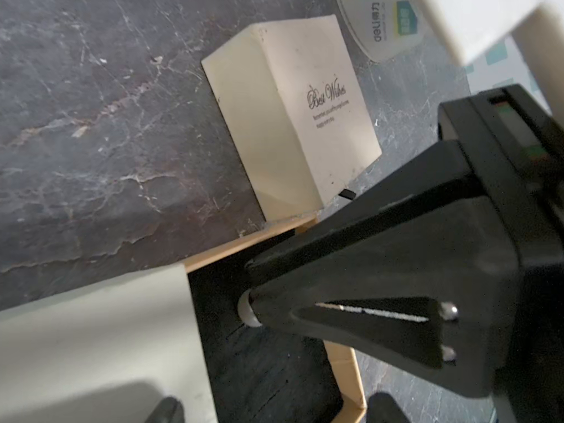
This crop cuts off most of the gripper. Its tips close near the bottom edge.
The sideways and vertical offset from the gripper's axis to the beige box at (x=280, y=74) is 4 millimeters to the right and 64 millimeters up.
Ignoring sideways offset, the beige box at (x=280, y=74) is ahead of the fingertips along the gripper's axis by 103 millimeters.
